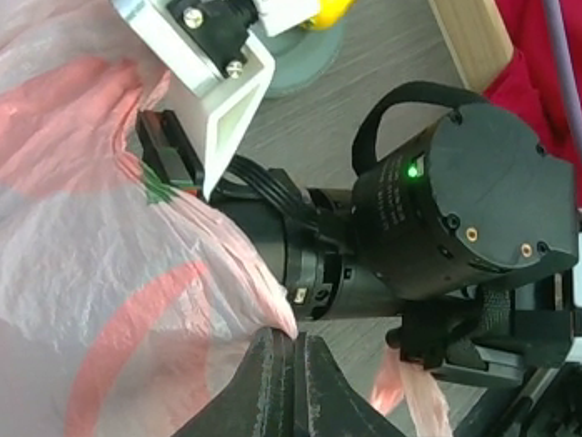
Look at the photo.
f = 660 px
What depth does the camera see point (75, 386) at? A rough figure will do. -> 0.17 m.
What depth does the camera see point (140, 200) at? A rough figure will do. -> 0.18 m.
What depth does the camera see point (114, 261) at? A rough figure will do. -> 0.17 m.
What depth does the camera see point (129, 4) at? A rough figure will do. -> 0.18 m.
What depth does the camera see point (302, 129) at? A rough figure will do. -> 0.48 m.
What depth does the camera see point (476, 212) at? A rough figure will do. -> 0.20 m.
